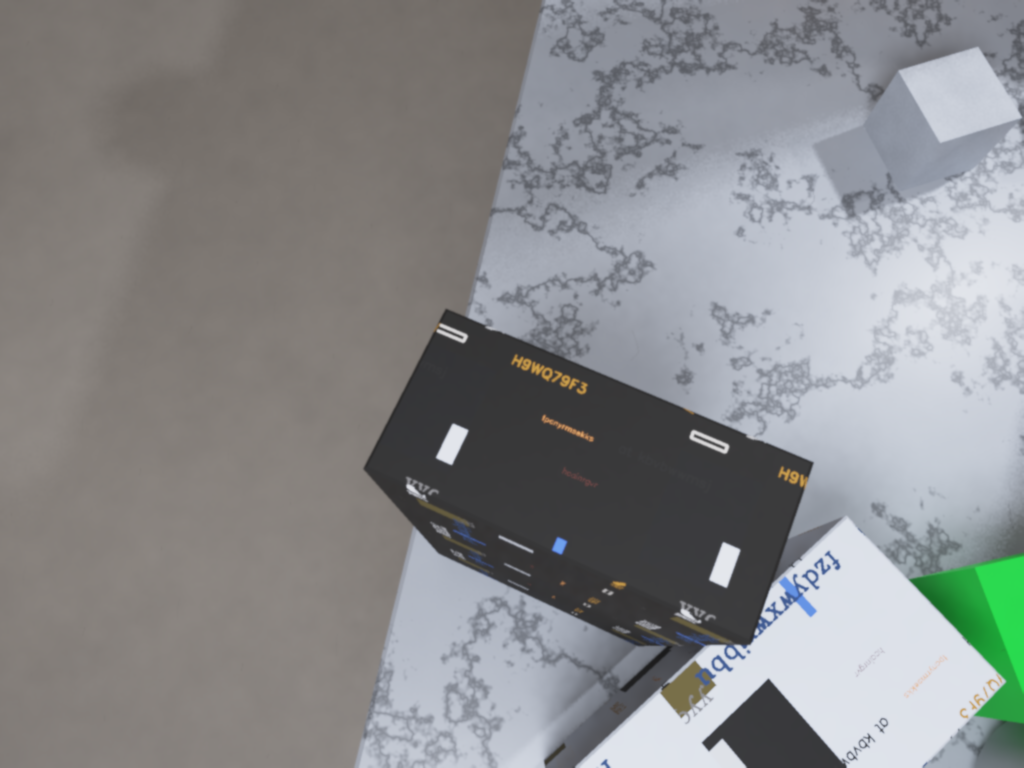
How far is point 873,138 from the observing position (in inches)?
15.07

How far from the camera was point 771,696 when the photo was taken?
0.799 ft

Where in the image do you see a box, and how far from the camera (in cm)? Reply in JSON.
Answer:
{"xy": [587, 490], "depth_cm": 16.8}

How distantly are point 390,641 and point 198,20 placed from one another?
124.0cm

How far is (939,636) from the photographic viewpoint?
248 mm

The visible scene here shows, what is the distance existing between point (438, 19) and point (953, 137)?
1.073m

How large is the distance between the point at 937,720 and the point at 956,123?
241mm

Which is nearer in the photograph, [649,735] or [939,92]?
[649,735]

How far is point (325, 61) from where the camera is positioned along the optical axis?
123.9 cm

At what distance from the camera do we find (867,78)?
0.396 metres

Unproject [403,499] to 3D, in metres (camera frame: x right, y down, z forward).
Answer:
(-0.026, 0.027, 0.192)

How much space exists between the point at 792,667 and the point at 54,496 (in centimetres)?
103.7

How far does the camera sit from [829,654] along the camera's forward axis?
0.810ft

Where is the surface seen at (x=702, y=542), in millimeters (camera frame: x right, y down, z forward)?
(39, 32, 165)

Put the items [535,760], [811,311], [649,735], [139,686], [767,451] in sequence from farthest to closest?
[139,686] → [811,311] → [535,760] → [649,735] → [767,451]

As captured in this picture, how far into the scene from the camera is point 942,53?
1.311 ft

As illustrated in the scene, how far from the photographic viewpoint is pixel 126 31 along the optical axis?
1261 millimetres
